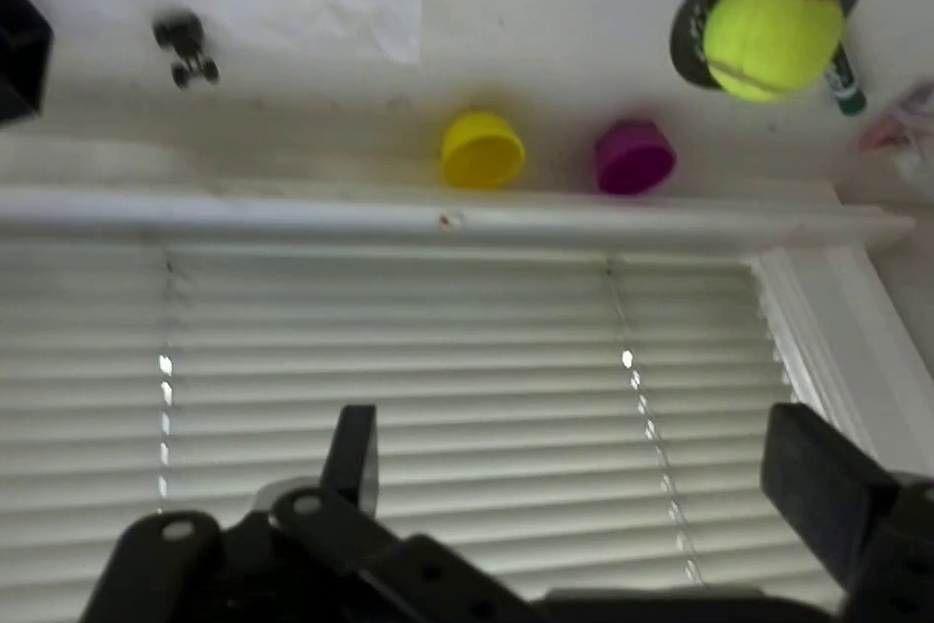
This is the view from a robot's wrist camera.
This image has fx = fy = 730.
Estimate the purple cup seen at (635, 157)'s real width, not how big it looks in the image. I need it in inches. 2.5
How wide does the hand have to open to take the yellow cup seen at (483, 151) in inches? 2.3
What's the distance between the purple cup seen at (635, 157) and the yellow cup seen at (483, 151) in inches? 4.7
